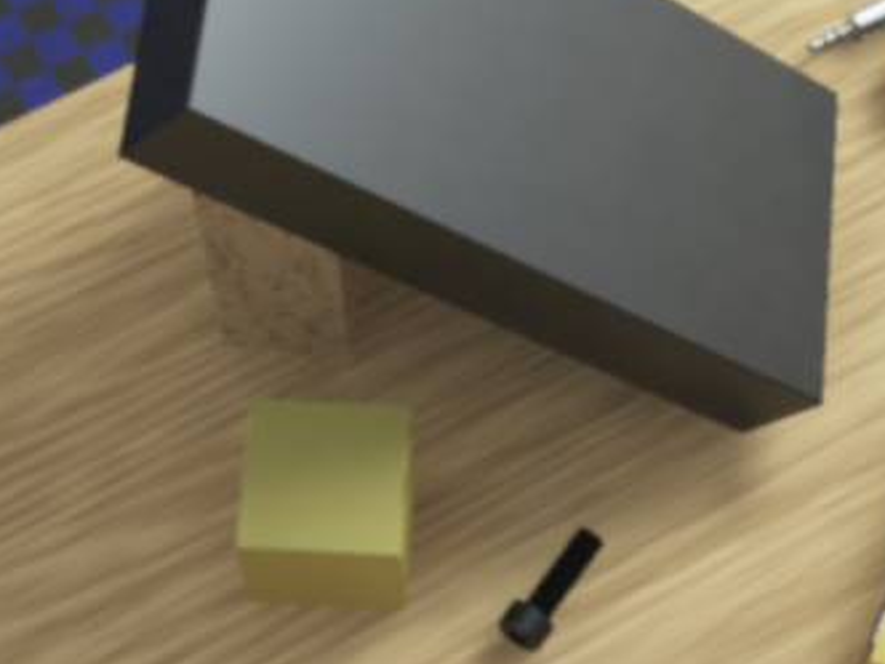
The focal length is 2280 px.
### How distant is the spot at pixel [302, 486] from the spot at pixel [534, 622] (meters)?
0.07

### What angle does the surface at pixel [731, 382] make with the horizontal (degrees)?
90

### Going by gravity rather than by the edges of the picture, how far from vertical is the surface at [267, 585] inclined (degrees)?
0

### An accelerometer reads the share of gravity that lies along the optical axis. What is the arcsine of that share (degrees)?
64

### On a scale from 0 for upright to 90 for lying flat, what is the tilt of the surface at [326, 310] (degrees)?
0

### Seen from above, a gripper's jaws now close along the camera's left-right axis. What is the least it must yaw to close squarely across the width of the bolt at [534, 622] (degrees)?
36

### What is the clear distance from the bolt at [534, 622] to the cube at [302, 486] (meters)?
0.02

